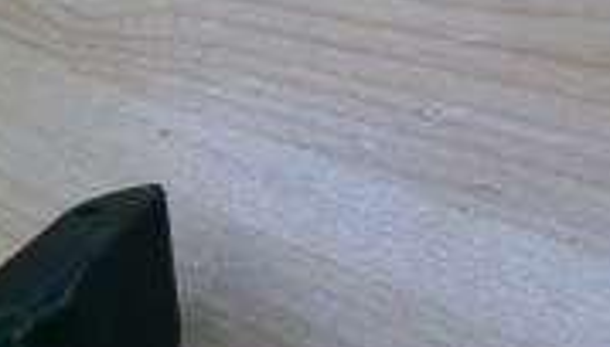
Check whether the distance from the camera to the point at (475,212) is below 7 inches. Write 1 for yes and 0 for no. 1
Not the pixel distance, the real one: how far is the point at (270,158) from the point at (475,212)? 1.3 inches
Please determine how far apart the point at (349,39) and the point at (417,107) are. 0.7 inches
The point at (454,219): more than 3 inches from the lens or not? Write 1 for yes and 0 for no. 1
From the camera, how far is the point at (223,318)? 4.1 inches
